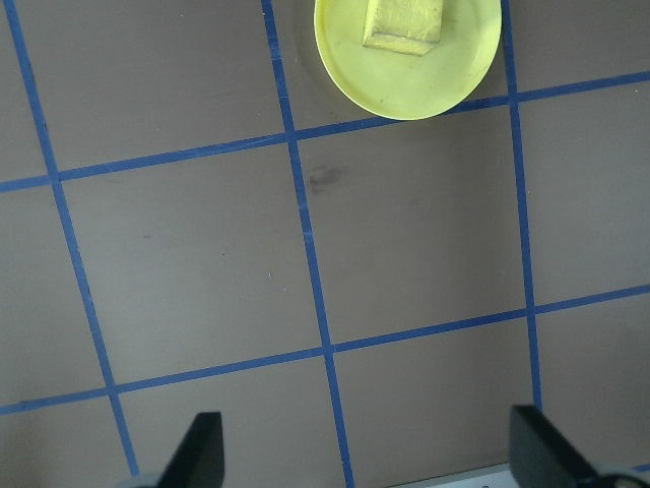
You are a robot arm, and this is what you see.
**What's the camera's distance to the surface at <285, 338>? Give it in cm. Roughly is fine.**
Approximately 53 cm.

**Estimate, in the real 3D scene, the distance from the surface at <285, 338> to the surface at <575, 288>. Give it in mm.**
Approximately 338 mm.

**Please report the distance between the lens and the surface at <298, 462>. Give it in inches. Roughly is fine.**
Approximately 22 in.

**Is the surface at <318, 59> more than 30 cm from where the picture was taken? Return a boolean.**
True

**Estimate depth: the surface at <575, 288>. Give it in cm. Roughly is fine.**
Approximately 54 cm.

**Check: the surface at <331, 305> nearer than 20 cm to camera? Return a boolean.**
False

